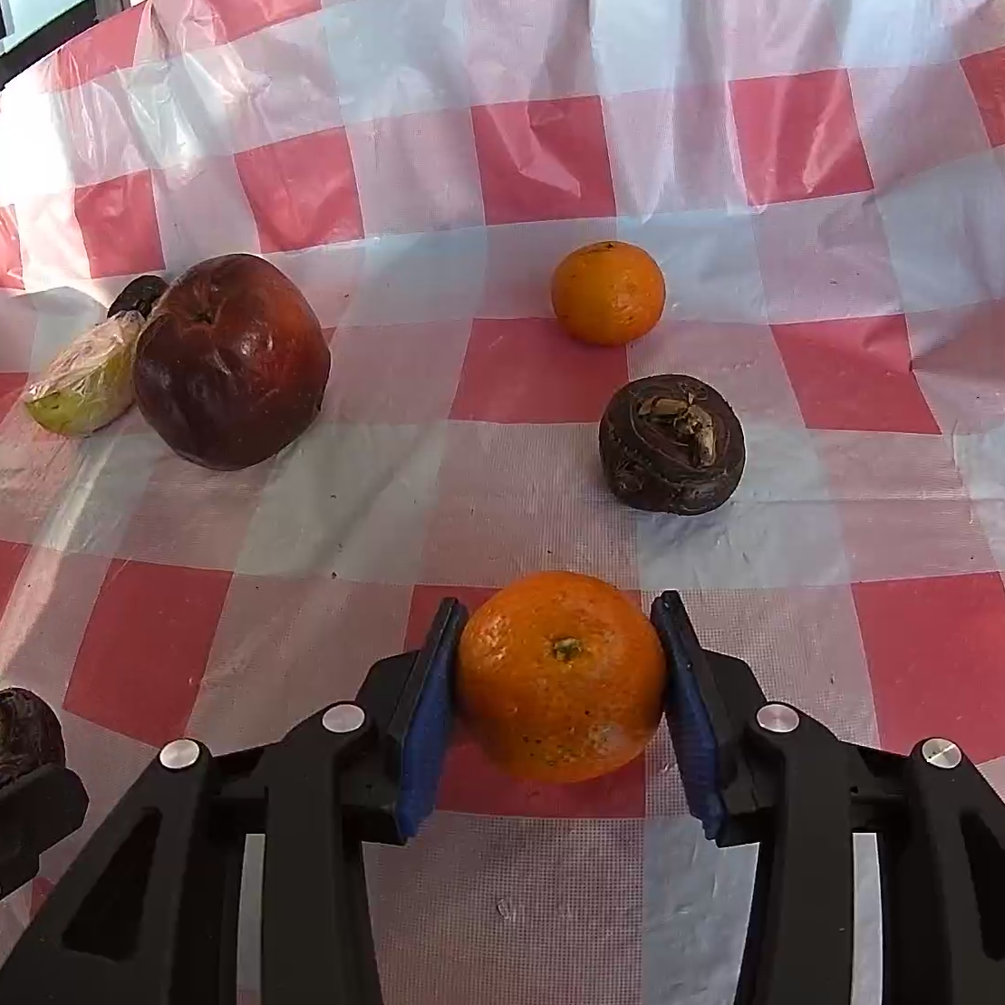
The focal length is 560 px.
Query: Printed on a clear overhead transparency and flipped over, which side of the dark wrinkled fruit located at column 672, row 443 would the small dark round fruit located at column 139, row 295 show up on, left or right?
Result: right
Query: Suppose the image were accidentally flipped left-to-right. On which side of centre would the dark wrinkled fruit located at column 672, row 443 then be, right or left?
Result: left
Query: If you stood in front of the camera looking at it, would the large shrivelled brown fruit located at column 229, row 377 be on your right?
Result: yes
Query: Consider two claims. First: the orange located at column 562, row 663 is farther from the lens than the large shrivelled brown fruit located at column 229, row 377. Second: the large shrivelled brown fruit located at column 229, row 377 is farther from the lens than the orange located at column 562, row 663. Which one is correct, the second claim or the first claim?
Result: the second claim
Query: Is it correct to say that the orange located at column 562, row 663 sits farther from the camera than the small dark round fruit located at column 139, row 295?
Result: no
